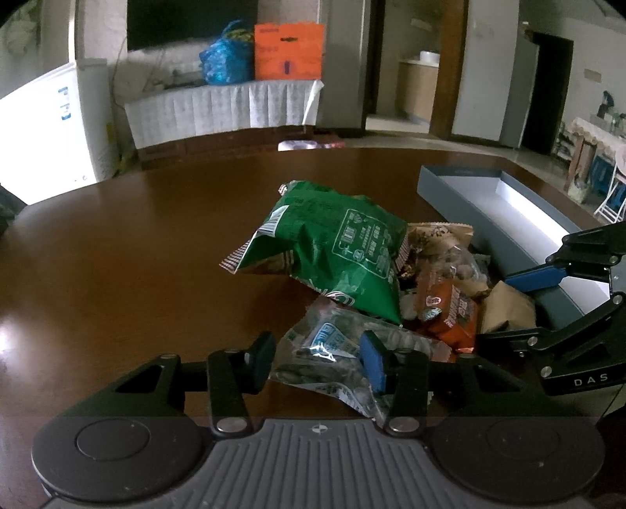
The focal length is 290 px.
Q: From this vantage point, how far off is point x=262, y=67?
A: 1.376 m
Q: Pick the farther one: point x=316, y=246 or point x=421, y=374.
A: Point x=316, y=246
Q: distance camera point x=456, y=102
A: 2.184 m
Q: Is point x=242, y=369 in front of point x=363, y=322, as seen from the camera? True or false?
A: True
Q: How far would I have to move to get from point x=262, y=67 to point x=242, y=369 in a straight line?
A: 1.761 m
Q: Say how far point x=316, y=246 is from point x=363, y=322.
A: 0.060 m
